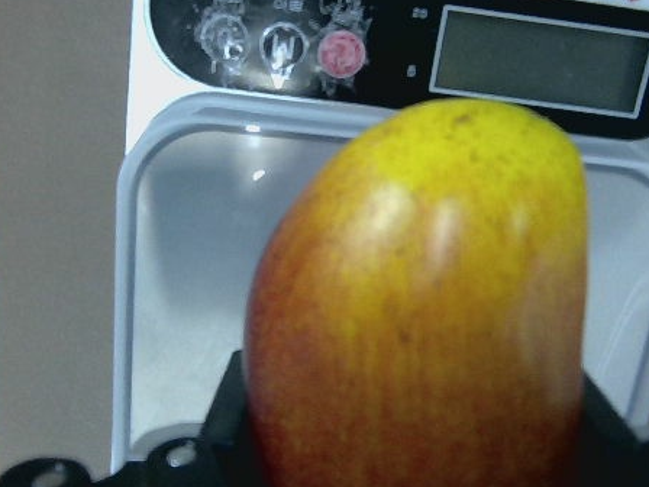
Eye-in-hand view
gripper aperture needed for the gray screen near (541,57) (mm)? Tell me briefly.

21 mm, roughly.

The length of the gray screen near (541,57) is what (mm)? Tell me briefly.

It comes to about 56 mm.

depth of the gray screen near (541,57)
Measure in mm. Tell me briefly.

Roughly 175 mm.

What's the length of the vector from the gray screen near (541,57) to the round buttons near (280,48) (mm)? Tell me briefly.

Somewhere around 67 mm.

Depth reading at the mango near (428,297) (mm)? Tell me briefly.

I'd estimate 111 mm.

